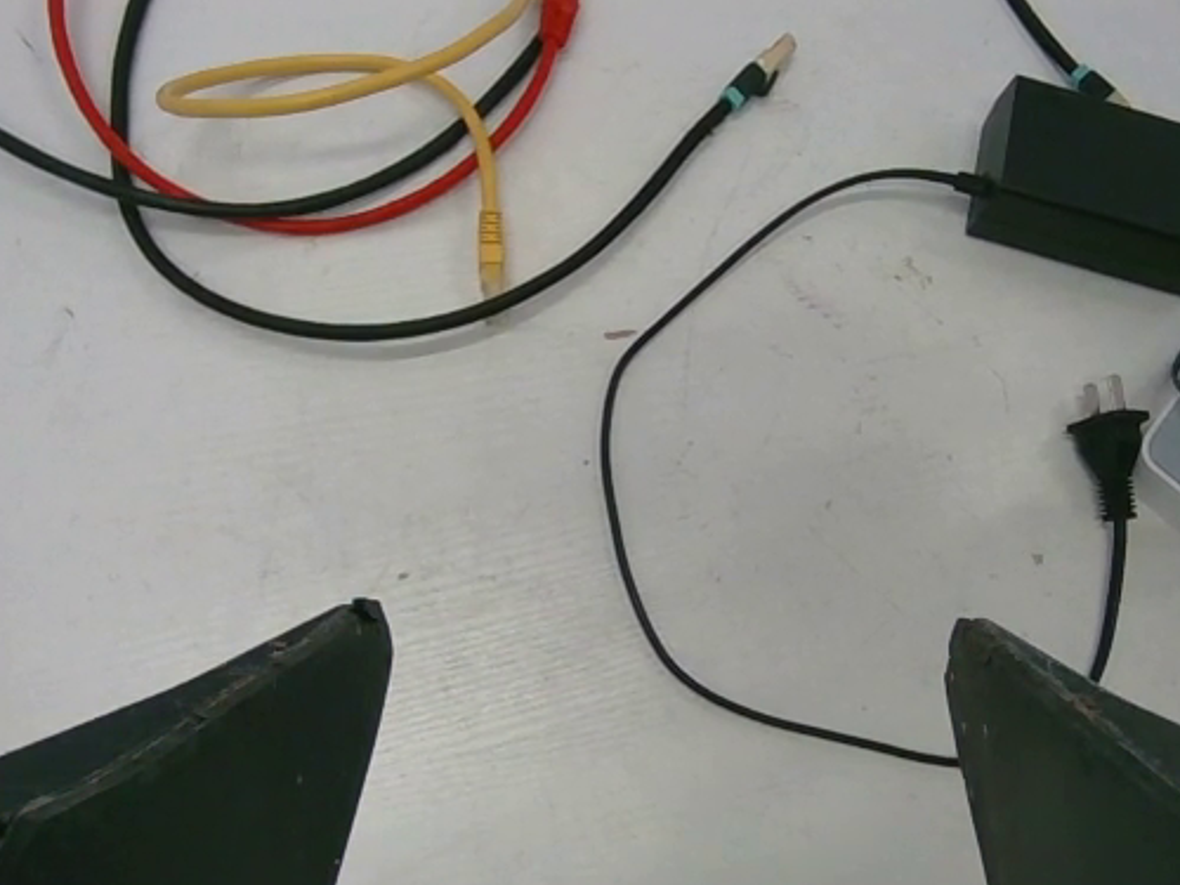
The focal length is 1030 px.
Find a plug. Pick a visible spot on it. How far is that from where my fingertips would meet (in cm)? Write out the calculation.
Where the fingertips would meet: at (662, 634), depth ~ 14.9 cm
Plug: at (1110, 428), depth ~ 39.5 cm
Forward = object depth - fingertip depth = 39.5 - 14.9 = 24.6 cm
Right of the fingertips ~ 16.5 cm
Down from the fingertips ~ -5.2 cm
Distance = sqrt(forward**2 + right**2 + down**2) = sqrt(24.6**2 + 16.5**2 + (-5.2)**2) = 30.1 cm
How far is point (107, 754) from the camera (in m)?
0.091
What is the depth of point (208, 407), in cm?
37.0
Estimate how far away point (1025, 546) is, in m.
0.400
